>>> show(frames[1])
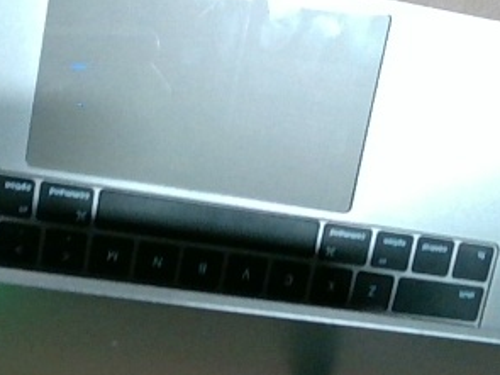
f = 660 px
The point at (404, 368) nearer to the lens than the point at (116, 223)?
Yes
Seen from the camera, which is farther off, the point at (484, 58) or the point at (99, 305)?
The point at (484, 58)
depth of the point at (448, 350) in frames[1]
~0.127 m
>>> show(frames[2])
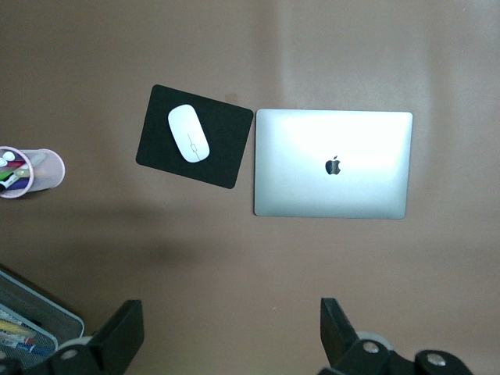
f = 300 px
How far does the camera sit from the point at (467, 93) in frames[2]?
~0.579 m
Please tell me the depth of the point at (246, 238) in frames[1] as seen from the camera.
~0.276 m
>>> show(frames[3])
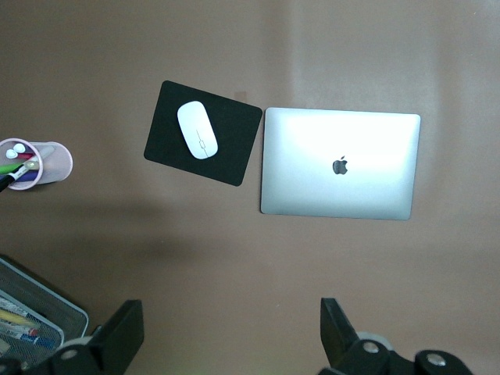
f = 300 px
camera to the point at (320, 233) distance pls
~0.625 m
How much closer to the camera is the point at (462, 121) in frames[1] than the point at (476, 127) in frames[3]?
0.300 m
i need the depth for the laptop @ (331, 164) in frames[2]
~0.596 m
